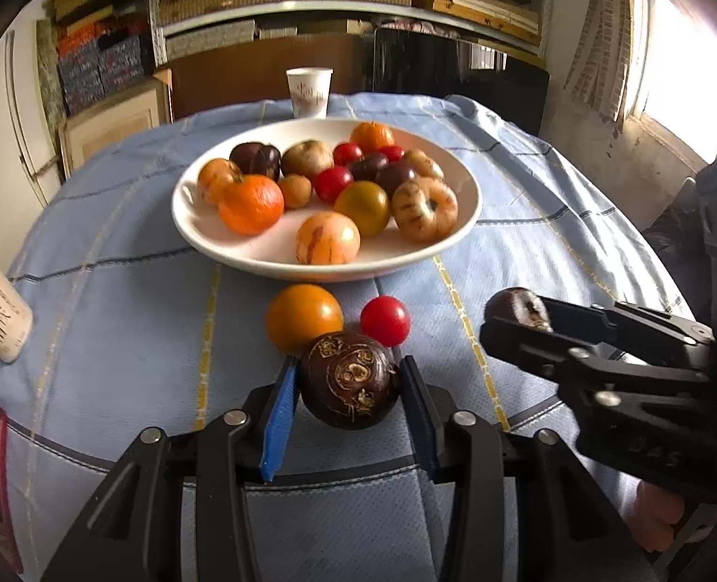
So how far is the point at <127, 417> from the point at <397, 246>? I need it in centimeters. Roughly 20.6 cm
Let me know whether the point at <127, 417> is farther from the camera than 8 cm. Yes
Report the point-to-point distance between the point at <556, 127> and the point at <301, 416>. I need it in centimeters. Roughly 179.5 cm
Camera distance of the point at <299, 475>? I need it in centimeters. Roughly 11.3 cm
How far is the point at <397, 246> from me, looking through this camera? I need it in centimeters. Roughly 19.4 cm
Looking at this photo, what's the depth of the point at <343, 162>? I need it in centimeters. Roughly 25.2 cm
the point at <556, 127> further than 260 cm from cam No
